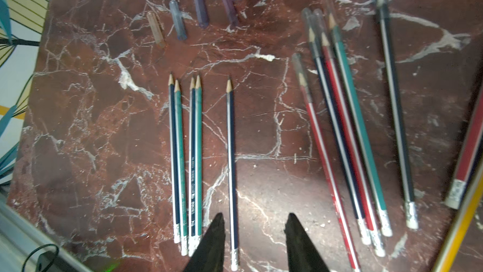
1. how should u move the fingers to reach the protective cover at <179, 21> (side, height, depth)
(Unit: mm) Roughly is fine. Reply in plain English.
Estimate: 93 mm to the left, 88 mm up and 183 mm forward.
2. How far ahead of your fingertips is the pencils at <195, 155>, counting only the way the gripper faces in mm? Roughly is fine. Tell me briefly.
Approx. 102 mm.
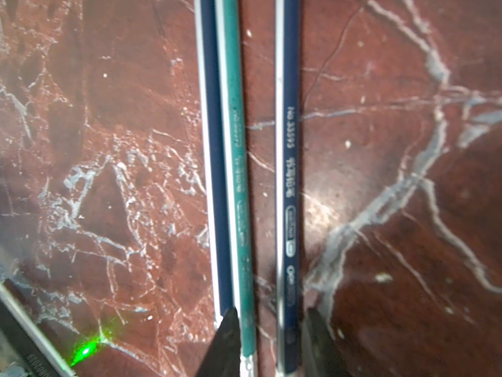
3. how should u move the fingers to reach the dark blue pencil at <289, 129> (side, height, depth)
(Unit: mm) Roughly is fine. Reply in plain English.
Estimate: 5 mm to the right, 53 mm up and 22 mm forward.
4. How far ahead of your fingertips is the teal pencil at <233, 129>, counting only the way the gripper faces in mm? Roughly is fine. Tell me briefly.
Approx. 28 mm.
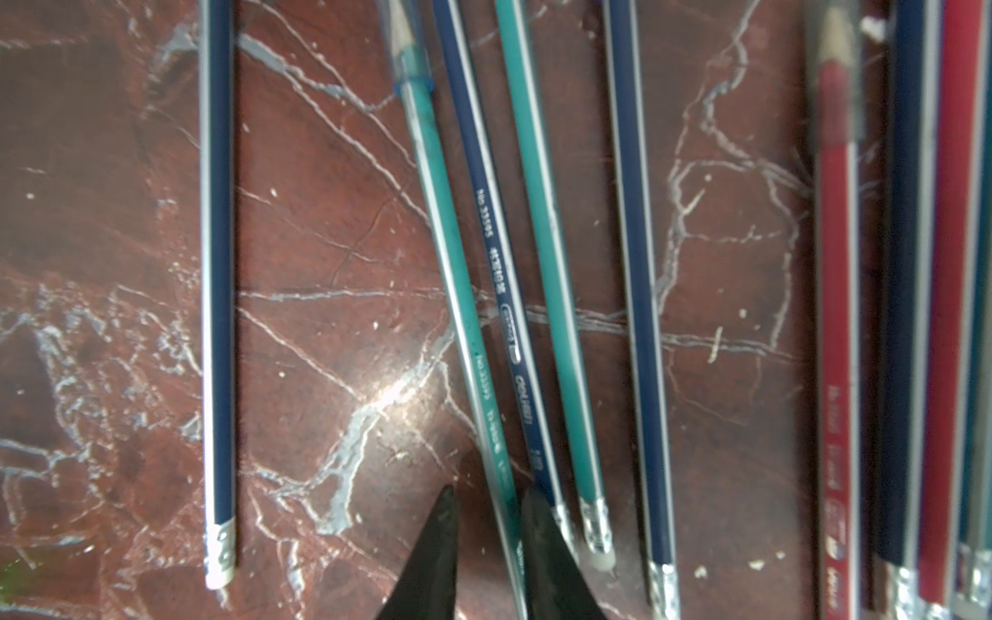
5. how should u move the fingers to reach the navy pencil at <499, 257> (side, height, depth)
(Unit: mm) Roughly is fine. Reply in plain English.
Estimate: 2 mm to the right, 58 mm up and 23 mm forward.
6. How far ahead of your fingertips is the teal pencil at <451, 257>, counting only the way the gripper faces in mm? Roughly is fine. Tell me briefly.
Approx. 25 mm.
